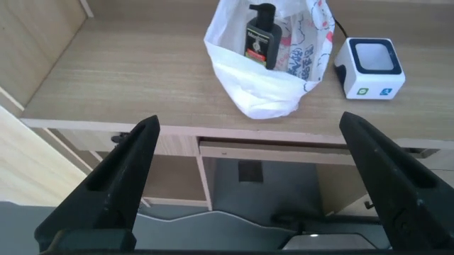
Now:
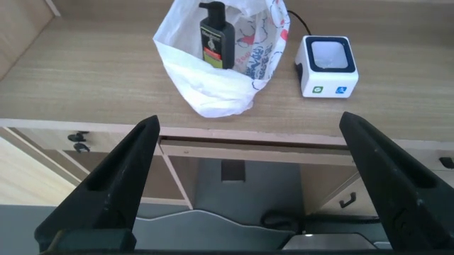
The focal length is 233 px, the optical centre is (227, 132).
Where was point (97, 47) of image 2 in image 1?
[134, 48]
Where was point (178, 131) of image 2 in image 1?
[225, 132]
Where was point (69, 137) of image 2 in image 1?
[113, 138]
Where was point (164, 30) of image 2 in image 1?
[212, 32]
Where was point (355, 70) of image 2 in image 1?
[401, 72]
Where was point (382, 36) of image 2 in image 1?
[416, 38]
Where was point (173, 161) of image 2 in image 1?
[204, 163]
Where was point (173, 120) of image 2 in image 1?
[220, 121]
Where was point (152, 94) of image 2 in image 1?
[196, 95]
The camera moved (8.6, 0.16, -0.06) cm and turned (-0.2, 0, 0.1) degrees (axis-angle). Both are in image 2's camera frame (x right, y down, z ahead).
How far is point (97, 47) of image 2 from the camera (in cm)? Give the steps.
Match in image 1: (134, 48)
Lens distortion: small
Without the rotation = (134, 48) rotated by (0.2, 0, -0.1) degrees = (134, 47)
Disparity in x = 134 - 97 = 37 px
Pixels from centre = 134 - 227 = -93 px
Depth = (focal length × move right - pixels from centre × move ahead) / disparity = (233 × 8.6 - (-93) × (-0.06)) / 37 = (2003.8 - 5.58) / 37 = 1998.22 / 37 = 54.0 cm
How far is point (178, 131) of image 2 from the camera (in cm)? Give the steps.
Match in image 1: (225, 132)
Lens distortion: small
Without the rotation = (225, 132) rotated by (0.2, 0, -0.1) degrees = (225, 131)
Disparity in x = 225 - 178 = 47 px
Pixels from centre = 225 - 227 = -2 px
Depth = (focal length × move right - pixels from centre × move ahead) / disparity = (233 × 8.6 - (-2) × (-0.06)) / 47 = (2003.8 - 0.12) / 47 = 2003.68 / 47 = 42.6 cm
